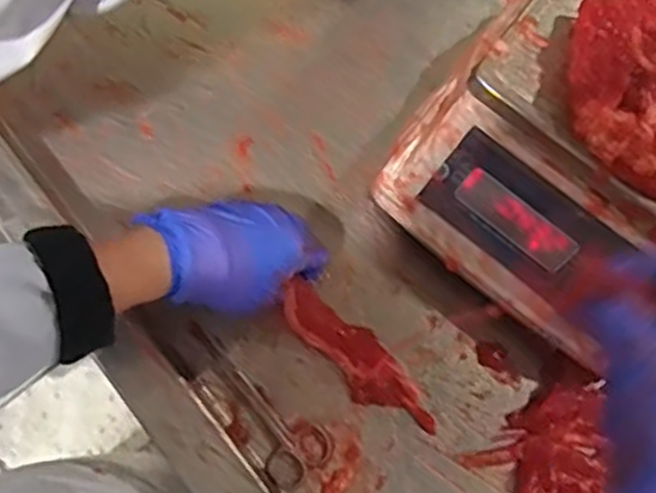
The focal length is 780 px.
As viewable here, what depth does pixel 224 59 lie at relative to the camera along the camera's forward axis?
0.62 meters

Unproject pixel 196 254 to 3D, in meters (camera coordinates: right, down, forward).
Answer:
(-0.075, 0.004, 0.445)

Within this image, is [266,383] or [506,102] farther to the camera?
[266,383]

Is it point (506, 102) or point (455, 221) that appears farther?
point (455, 221)

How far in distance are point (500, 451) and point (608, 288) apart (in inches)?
9.12

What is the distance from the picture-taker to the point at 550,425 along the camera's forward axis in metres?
0.58

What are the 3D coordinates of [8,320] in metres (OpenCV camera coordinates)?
(-0.162, 0.037, 0.397)

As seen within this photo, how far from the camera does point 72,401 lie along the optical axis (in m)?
1.34

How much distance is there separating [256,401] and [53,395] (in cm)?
87.8

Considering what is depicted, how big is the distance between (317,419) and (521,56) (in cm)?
28.5

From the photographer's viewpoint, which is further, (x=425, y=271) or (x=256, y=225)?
(x=425, y=271)

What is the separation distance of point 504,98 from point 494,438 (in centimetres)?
25.1

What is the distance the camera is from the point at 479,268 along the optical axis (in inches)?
22.25

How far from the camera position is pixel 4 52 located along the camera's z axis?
397mm

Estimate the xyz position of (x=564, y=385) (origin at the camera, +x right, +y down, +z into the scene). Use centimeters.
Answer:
(17.2, 10.0, 58.7)

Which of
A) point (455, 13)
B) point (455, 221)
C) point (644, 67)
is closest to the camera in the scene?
point (644, 67)

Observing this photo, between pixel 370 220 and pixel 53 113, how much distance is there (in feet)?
0.84

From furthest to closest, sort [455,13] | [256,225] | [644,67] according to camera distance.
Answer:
[455,13]
[256,225]
[644,67]

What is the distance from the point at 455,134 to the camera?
52.0cm

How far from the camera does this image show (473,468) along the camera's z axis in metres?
0.58

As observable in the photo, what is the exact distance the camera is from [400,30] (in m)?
0.65

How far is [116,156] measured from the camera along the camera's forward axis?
23.25 inches

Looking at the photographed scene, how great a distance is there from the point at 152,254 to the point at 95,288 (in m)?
0.04
